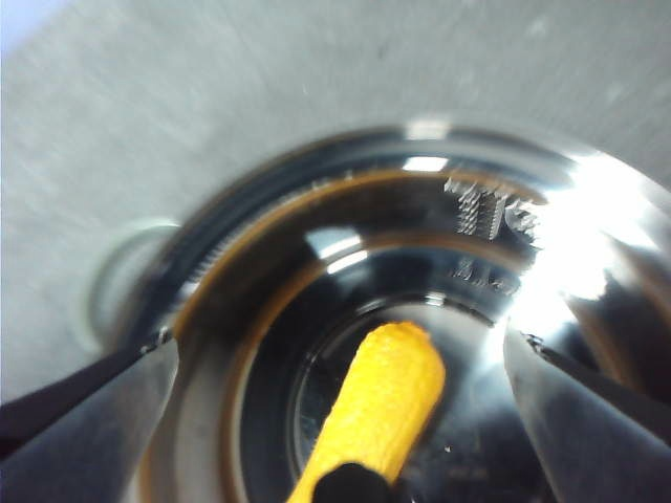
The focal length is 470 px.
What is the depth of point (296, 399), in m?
0.249
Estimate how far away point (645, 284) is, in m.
0.169
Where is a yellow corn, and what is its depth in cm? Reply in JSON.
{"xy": [394, 379], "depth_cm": 20.1}
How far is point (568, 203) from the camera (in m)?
0.174
